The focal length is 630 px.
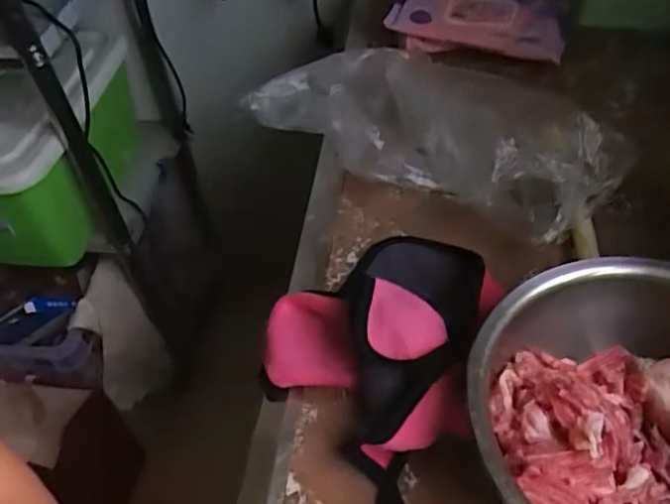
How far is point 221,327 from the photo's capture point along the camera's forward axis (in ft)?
4.944

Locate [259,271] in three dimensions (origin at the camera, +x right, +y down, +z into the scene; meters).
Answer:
(-0.174, 0.044, 1.433)

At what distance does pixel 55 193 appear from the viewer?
36.93 inches

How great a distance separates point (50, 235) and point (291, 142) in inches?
17.29

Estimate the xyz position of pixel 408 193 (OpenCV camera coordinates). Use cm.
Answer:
(7.3, -5.7, 61.8)

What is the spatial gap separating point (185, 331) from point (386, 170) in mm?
1039

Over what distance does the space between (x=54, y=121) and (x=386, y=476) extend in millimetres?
702

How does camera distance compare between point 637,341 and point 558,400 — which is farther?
point 637,341

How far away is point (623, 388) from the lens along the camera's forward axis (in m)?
0.425

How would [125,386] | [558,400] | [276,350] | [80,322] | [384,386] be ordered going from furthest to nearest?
[125,386] > [80,322] > [276,350] > [384,386] > [558,400]

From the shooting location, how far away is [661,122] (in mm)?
678

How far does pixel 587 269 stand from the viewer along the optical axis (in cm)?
44.0

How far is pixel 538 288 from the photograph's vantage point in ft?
1.443

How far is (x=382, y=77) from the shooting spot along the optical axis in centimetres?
69.1

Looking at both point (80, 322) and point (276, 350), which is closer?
point (276, 350)

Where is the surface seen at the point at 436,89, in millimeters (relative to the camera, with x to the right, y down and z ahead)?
(108, -172, 662)

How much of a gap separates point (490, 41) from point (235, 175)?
0.611 meters

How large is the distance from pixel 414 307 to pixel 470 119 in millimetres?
226

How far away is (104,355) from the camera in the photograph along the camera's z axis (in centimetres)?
115.6

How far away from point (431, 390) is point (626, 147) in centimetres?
28.3

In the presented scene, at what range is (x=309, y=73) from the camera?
64.3 centimetres

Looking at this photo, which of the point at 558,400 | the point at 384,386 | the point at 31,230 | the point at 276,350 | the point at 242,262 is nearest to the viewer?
the point at 558,400
